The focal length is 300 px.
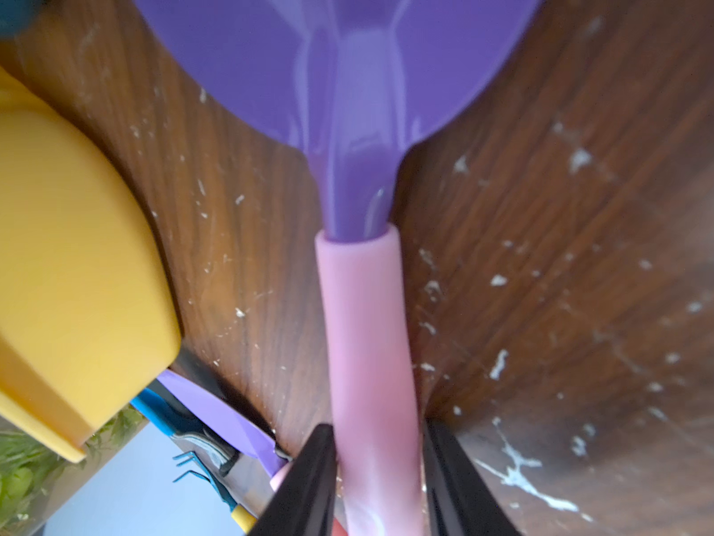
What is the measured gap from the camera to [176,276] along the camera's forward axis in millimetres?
139

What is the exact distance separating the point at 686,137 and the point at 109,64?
5.17 inches

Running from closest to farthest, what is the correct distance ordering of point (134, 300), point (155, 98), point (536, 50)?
1. point (536, 50)
2. point (155, 98)
3. point (134, 300)

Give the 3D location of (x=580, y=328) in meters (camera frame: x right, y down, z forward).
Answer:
(0.042, 0.011, 0.054)

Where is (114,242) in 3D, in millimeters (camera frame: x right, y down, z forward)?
(-93, -9, 120)

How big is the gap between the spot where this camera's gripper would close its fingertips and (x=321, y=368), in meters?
0.028

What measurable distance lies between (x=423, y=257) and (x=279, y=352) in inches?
3.12

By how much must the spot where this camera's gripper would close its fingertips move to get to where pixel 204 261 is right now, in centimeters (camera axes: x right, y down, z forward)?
(-6.3, -5.4, 2.3)

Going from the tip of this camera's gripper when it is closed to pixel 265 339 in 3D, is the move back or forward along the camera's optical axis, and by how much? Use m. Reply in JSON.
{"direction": "forward", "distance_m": 0.027}

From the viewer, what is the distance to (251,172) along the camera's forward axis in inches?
3.10

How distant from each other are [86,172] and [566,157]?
14.5cm

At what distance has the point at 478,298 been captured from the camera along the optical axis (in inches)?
2.47

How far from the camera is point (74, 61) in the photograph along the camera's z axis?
0.325 feet

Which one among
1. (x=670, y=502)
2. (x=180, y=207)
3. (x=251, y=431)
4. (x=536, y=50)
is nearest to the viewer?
(x=536, y=50)

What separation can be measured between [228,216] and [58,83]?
8.1 centimetres

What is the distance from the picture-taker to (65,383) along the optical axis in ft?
0.413

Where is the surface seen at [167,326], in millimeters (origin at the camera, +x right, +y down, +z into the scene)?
(-96, 28, 156)

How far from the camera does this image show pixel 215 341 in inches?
6.10

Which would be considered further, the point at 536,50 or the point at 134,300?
the point at 134,300

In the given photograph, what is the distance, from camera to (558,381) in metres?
0.062

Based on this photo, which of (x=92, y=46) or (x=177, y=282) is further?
(x=177, y=282)

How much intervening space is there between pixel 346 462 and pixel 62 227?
11.9 centimetres

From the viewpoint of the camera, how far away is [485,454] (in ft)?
0.278

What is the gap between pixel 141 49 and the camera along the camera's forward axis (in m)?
0.079

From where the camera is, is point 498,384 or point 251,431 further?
point 251,431

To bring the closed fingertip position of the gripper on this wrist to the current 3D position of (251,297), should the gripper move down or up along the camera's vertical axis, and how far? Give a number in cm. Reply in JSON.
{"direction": "up", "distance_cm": 4.1}

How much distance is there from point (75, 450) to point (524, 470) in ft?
0.597
